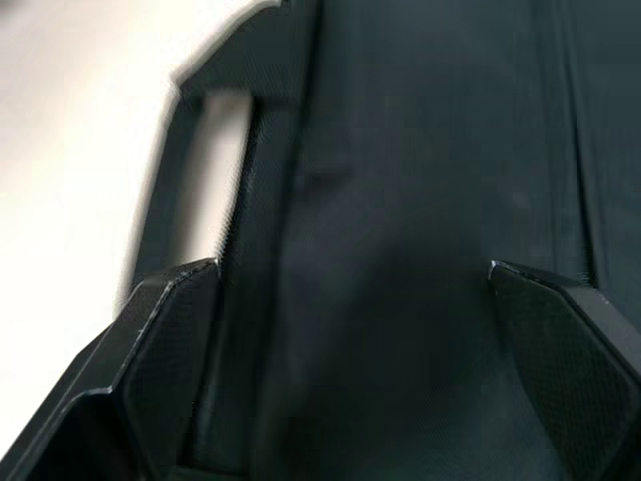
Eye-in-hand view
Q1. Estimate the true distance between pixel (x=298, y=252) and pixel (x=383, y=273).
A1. 0.9 inches

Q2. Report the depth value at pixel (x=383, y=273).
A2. 4.1 inches

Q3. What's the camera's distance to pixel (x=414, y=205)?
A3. 4.4 inches

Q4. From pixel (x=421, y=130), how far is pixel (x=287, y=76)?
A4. 1.7 inches

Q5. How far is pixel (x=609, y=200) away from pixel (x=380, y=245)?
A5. 2.7 inches

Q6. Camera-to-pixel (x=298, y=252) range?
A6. 4.2 inches

